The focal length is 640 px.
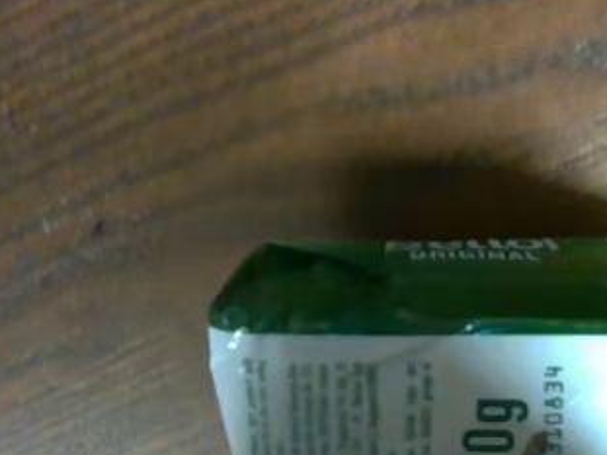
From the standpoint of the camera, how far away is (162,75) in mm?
92

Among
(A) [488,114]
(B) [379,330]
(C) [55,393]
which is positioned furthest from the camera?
(C) [55,393]

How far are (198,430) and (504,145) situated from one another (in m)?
0.065

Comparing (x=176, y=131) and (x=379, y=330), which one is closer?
(x=379, y=330)

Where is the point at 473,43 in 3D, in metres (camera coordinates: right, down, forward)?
(0.023, -0.024, 0.083)

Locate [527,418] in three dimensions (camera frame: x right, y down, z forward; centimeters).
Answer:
(2.2, 1.9, 5.9)

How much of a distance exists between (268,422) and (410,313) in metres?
0.018

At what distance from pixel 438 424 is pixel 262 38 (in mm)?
55

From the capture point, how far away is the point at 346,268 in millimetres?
69

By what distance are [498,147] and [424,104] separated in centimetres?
1.2

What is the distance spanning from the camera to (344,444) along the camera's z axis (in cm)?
6.3

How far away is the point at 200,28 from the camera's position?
89 mm

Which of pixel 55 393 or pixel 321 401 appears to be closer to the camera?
pixel 321 401

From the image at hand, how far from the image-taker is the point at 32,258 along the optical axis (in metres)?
0.102

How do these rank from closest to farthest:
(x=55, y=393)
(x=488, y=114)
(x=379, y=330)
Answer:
(x=379, y=330)
(x=488, y=114)
(x=55, y=393)

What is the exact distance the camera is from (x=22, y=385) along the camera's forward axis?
10.8 cm

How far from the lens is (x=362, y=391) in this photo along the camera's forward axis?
61mm

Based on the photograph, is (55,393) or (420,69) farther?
(55,393)

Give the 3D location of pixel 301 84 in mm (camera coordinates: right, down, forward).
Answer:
(0, -19, 88)

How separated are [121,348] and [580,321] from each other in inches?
2.82

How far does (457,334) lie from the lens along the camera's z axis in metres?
0.058

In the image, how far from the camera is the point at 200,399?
10.2 centimetres
